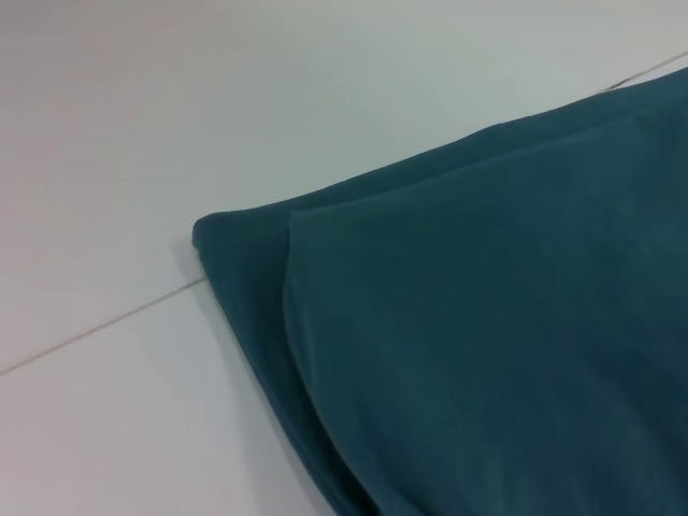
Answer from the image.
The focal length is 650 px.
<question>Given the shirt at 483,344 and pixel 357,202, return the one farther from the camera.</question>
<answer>Pixel 357,202.</answer>
